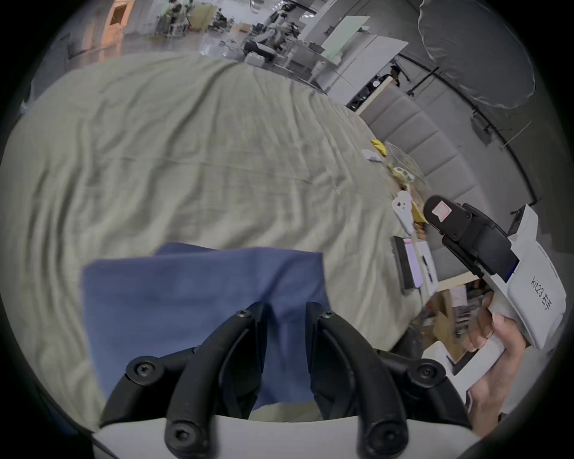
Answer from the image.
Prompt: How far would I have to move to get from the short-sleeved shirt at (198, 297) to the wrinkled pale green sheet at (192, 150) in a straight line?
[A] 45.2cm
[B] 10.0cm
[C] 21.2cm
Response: C

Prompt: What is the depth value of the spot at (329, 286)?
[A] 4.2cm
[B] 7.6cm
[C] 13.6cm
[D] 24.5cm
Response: D

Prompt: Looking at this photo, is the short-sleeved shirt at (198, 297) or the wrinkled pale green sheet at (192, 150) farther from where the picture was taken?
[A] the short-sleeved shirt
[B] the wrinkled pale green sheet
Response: B

